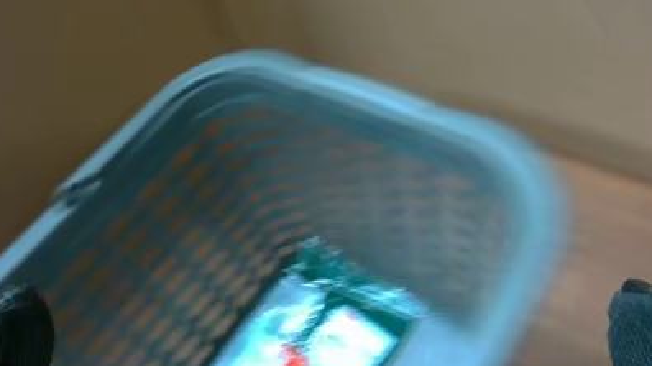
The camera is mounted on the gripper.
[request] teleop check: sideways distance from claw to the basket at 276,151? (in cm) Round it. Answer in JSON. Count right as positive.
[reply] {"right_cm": -5}
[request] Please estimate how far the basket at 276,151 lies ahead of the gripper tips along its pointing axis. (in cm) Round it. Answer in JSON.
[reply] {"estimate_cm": 33}
